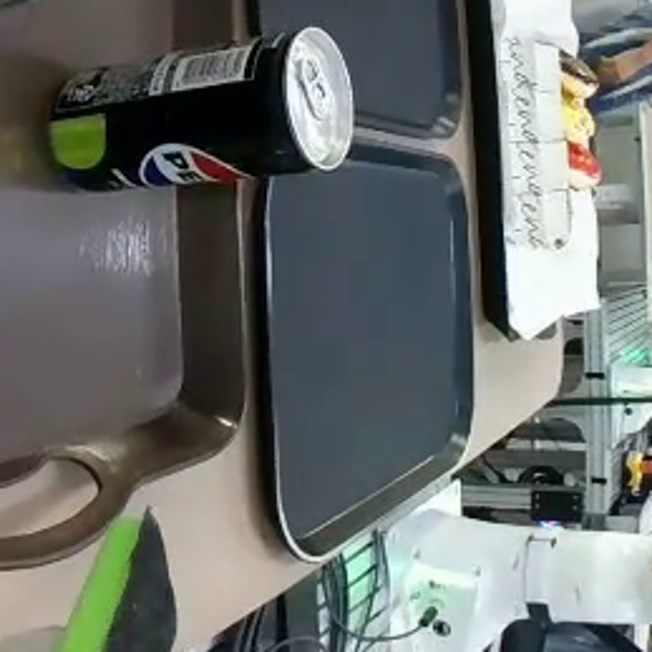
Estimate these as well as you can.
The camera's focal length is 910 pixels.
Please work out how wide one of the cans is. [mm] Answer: Roughly 48 mm
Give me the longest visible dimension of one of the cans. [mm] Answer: Roughly 123 mm
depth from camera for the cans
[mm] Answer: Roughly 315 mm
